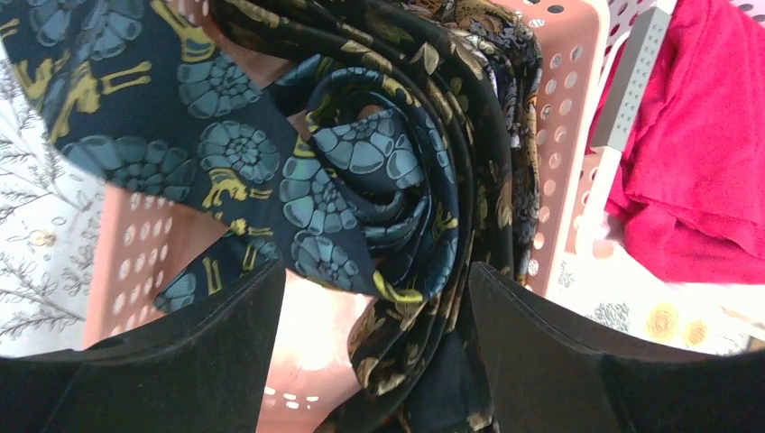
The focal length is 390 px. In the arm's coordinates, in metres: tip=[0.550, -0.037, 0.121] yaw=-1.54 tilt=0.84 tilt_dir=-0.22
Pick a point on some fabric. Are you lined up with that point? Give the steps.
Fabric: at (373, 200)
Spot straight below the gripper: (352, 250)
Offset right in the picture ≈ 0.012 m
Offset up in the picture ≈ 0.026 m
Picture right, in the arm's axes = (cos(yaw), sin(yaw)) = (cos(-1.54), sin(-1.54)) = (0.031, -1.000)
Picture up, in the arm's axes = (-sin(yaw), cos(yaw)) = (1.000, 0.031)
Move = offset right × picture right + offset up × picture up = 0.012 × (0.031, -1.000) + 0.026 × (1.000, 0.031) = (0.026, -0.011) m
New position = tip + move = (0.550, -0.037) + (0.026, -0.011) = (0.576, -0.048) m
Length of the move = √(0.026² + (-0.011)²) = 0.028 m
Lined up (within 0.02 m)? 0.028 ≥ 0.02, so no
